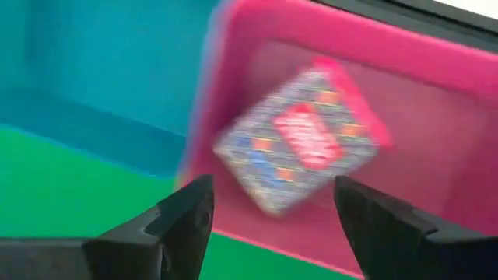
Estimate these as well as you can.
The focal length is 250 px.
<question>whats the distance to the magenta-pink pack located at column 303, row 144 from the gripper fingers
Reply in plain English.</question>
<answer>From the fingertips, the distance to the magenta-pink pack located at column 303, row 144 comes to 4.5 cm.</answer>
